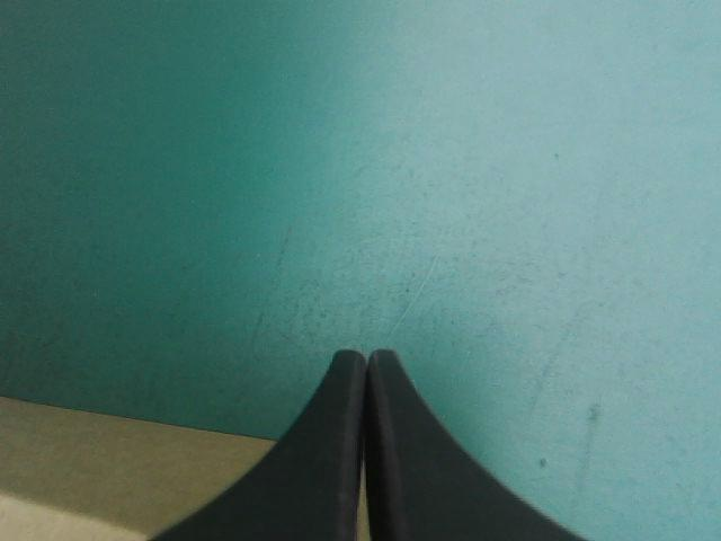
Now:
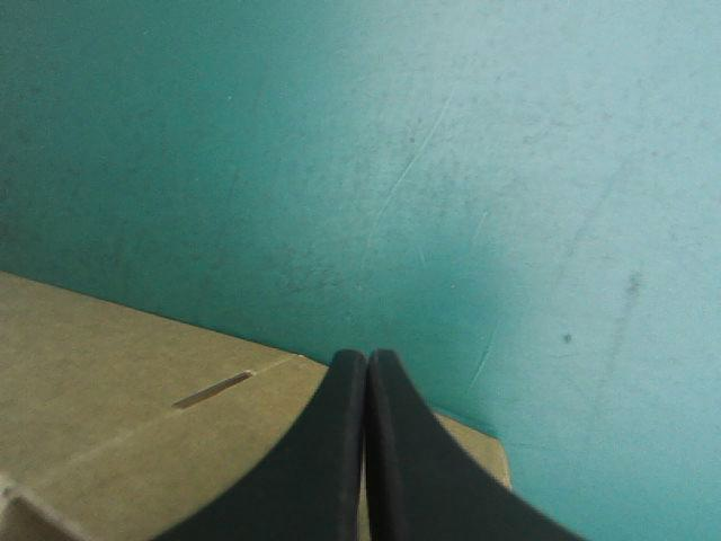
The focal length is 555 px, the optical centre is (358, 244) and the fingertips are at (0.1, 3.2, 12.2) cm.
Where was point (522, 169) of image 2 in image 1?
[496, 315]
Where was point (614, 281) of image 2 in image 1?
[577, 411]
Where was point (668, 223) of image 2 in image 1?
[617, 362]
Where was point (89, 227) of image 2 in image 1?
[129, 364]
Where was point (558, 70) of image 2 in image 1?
[521, 237]
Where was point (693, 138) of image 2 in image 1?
[630, 292]
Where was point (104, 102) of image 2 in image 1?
[152, 257]
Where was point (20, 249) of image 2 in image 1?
[66, 385]
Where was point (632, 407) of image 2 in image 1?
[601, 524]
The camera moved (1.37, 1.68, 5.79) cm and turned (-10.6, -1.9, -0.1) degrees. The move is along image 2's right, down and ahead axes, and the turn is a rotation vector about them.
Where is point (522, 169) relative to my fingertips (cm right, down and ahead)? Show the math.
Same point in image 1: (496, 315)
Lens distortion: small
Without the rotation = (496, 315) rotated by (10.6, 1.9, 0.1) degrees = (515, 212)
Shift in y = 212 - 169 = 43 px
Pixels from centre = 212 - 244 = -32 px
Depth = (focal length × move down - pixels from centre × move ahead) / shift = (555 × 1.68 - (-32) × 5.79) / 43 = (932.4 - (-185.28)) / 43 = 1117.68 / 43 = 26.0 cm
Right of the camera = (x - centre x) × depth / focal length = (522 - 358) × 26.0 / 555 = 7.7 cm
Down from the camera = (y - centre y) × depth / focal length = (169 - 244) × 26.0 / 555 = -3.5 cm
Offset = (right, down, depth) - fingertips = (7.7, -3.5, 26.0) - (0.1, 3.2, 12.2) = (7.6, -6.7, 13.8) cm
Between the fingers? no
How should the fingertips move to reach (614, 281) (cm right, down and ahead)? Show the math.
Same point in image 1: (577, 411)
Lens distortion: small, but the parallax is too slight for a reliable depth
Depth by eye ≈ 25.3 cm
Right of the camera ≈ 11.5 cm
Down from the camera ≈ 1.7 cm
Offset = (right, down, depth) - fingertips = (11.5, 1.7, 25.3) - (0.1, 3.2, 12.2) = (11.4, -1.5, 13.1) cm
Between the fingers? no
